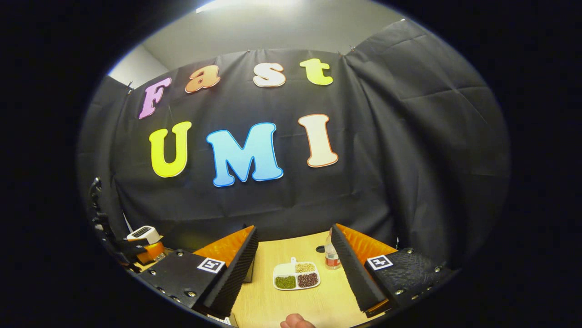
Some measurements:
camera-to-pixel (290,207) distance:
633mm
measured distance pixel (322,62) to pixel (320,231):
1127mm
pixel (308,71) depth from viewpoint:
665mm
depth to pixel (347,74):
702mm
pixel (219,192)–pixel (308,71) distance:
873mm
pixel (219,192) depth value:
596mm
